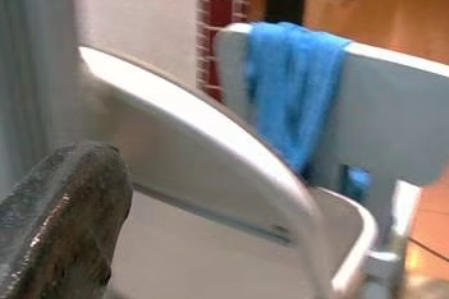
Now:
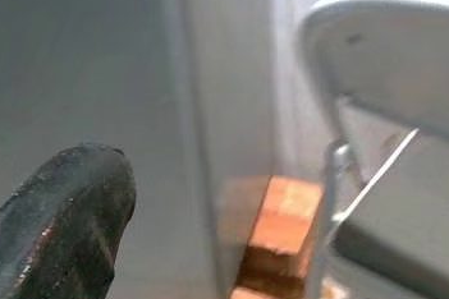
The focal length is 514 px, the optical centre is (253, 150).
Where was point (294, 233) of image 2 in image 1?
hidden
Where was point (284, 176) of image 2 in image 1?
hidden
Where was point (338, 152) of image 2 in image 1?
hidden
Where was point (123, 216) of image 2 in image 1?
on the gripper
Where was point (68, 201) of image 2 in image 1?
on the gripper
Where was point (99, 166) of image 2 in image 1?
on the gripper
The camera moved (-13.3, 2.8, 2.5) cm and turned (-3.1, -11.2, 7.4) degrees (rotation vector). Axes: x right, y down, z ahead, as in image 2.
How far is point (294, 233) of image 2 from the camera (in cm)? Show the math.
Match in image 1: hidden, so can't triangulate
Depth ~ 94.9 cm
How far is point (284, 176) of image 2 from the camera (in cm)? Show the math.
Match in image 1: hidden, so can't triangulate
Depth ~ 110.6 cm
